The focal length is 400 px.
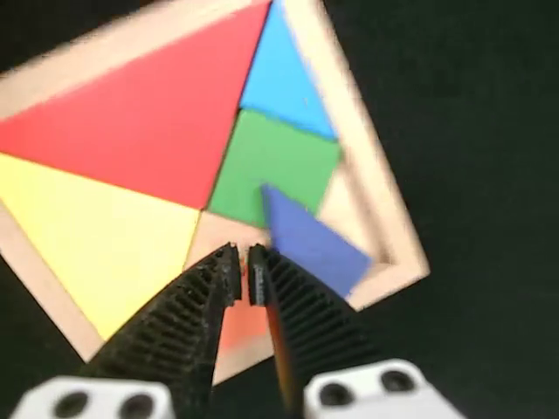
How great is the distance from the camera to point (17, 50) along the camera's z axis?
124 mm

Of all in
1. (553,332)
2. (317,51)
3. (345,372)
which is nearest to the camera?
(345,372)

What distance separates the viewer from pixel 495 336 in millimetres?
183

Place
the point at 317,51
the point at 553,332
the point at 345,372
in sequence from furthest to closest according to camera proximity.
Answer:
the point at 553,332
the point at 317,51
the point at 345,372

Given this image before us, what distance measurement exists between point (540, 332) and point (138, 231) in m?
0.19

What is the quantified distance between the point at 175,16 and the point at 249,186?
0.06 meters

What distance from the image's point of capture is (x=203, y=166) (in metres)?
0.14

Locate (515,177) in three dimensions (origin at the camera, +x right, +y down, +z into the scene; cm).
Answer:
(9.9, -1.1, 16.4)

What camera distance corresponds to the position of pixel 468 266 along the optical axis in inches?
6.71

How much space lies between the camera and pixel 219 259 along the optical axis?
0.408ft

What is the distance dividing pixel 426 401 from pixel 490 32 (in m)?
0.14

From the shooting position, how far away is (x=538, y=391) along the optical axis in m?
0.20

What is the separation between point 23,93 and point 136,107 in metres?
0.03

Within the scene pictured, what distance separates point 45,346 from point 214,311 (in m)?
0.08

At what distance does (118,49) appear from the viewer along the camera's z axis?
124mm

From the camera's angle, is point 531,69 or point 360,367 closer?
point 360,367

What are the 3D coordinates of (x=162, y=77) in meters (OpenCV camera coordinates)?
(-0.036, -0.041, 0.128)

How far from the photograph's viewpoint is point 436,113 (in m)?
0.15

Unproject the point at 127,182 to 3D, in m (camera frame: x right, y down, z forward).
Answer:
(-0.049, -0.007, 0.133)

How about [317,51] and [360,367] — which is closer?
[360,367]

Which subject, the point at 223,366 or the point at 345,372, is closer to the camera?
the point at 345,372

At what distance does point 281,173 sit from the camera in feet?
0.46
